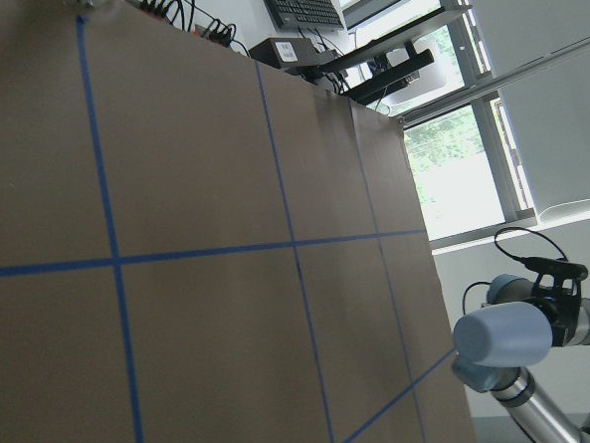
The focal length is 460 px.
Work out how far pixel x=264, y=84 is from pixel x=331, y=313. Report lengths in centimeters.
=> Straight line: 46.1 centimeters.
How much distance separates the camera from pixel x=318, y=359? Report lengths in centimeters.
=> Around 83.3 centimeters.
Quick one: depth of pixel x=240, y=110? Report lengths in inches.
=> Close to 32.7 inches.
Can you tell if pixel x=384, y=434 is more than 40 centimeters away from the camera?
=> yes
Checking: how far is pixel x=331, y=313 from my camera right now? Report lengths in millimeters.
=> Around 886 millimeters.
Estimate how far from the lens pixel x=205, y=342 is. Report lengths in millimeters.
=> 648 millimeters from the camera.
